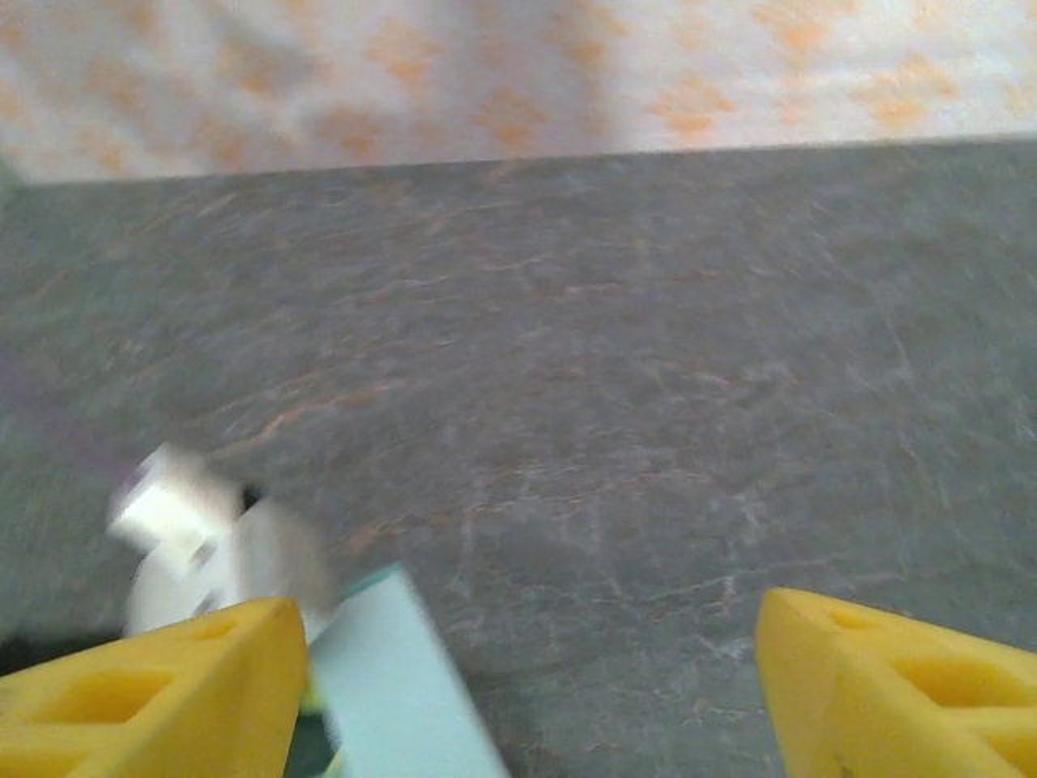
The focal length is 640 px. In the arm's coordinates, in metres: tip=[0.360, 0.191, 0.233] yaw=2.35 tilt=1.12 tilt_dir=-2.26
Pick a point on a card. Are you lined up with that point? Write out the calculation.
Card: at (397, 683)
Spot straight below the gripper: below the image
Offset right in the image ≈ -0.067 m
Offset up in the image ≈ 0.018 m
Image right, in the arm's axes = (cos(yaw), sin(yaw)) = (cos(2.35), sin(2.35)) = (-0.703, 0.711)
Image up, in the arm's axes = (-sin(yaw), cos(yaw)) = (-0.711, -0.703)
Move = offset right · image right + offset up · image up = -0.067 · (-0.703, 0.711) + 0.018 · (-0.711, -0.703) = (0.034, -0.060) m
Target = tip + move = (0.360, 0.191) + (0.034, -0.060) = (0.394, 0.131) m
Length of the move = √(0.034² + (-0.060)²) = 0.069 m
Lined up (within 0.02 m)? 0.069 ≥ 0.02, so no
